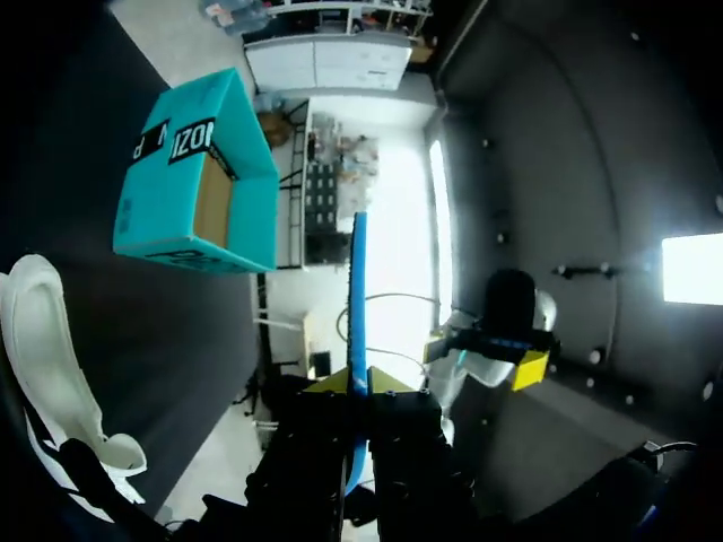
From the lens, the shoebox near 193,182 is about 0.20m away.
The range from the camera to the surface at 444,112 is 2.72m.
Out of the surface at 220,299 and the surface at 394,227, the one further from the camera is the surface at 394,227.
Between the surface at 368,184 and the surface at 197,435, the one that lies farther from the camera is the surface at 368,184.
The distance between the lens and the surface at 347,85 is 2.35m.
